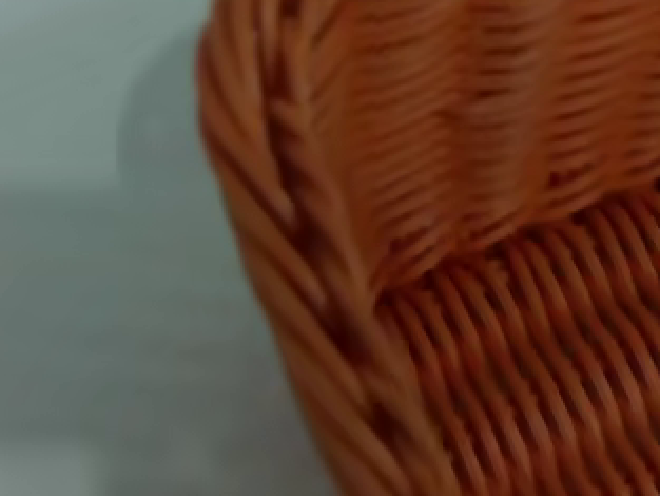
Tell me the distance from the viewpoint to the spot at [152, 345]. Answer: 257 mm
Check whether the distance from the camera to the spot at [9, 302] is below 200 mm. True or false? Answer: false
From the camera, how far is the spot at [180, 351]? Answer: 257 mm
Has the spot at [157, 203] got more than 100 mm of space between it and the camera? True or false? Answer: true
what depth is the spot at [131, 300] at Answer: 259 mm
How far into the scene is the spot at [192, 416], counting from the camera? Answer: 253 mm
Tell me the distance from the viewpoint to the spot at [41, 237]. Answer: 260 mm
